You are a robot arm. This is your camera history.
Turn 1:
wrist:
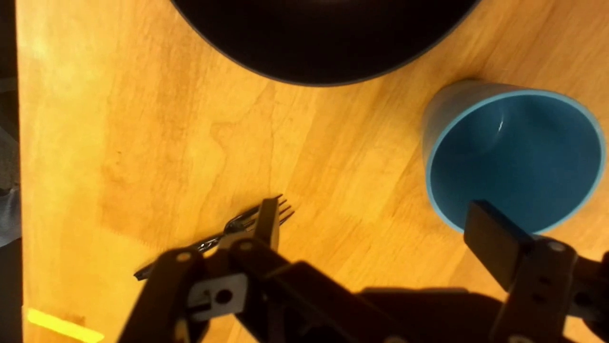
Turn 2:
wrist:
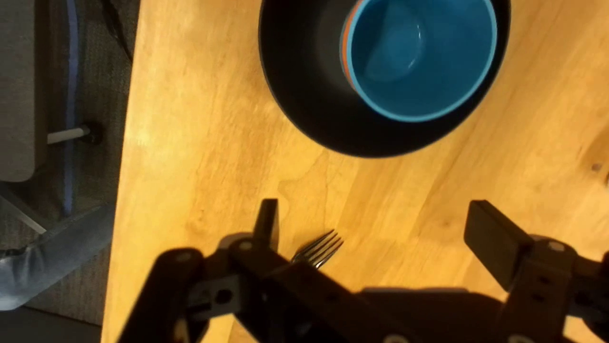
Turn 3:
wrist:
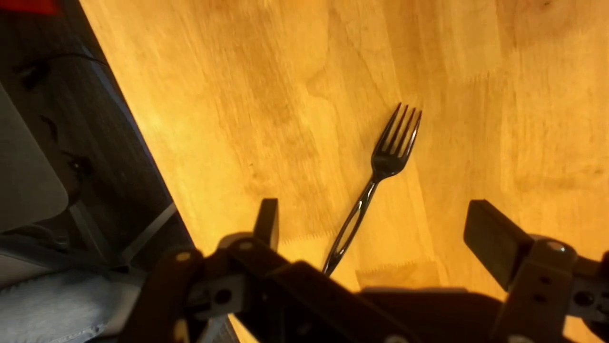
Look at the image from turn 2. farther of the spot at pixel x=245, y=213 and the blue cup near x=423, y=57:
the spot at pixel x=245, y=213
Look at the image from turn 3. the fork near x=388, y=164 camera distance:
28.6 cm
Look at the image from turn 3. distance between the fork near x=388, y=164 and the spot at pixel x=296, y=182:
8.3 cm
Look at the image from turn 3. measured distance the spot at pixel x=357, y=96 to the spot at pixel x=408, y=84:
4.1 cm
